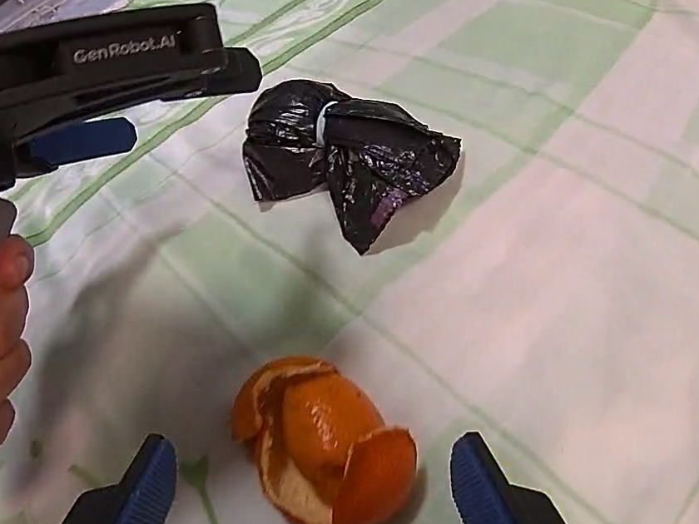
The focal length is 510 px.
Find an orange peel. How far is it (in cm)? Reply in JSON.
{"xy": [328, 457], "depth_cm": 14.4}
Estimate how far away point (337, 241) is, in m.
0.236
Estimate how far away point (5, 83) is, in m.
0.095
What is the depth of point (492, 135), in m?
0.252
